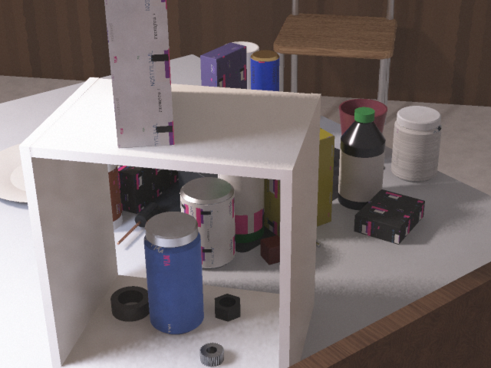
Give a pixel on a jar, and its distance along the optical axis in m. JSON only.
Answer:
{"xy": [416, 143], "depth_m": 1.378}

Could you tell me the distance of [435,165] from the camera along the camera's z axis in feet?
4.63

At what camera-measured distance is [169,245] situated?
0.99 metres

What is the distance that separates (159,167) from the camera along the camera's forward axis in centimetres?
84.8

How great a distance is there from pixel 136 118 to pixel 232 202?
34.5 centimetres

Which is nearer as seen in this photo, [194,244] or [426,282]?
[194,244]

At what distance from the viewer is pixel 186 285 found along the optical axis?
3.337 feet

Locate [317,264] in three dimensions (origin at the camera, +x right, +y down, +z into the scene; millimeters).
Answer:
(102, 112, 1208)

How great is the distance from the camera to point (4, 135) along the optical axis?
159.9cm

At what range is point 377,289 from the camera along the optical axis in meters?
1.15

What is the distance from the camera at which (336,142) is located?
155.4 cm

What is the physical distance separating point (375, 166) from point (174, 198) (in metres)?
0.32

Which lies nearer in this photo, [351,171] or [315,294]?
[315,294]

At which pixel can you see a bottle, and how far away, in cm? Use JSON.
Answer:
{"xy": [360, 161], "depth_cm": 129.7}

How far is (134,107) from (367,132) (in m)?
0.53

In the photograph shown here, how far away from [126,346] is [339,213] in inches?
17.31

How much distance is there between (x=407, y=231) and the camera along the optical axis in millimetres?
1270

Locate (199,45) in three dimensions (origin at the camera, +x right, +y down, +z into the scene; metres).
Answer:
(-0.208, -0.632, 3.932)

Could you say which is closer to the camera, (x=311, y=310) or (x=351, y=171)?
(x=311, y=310)
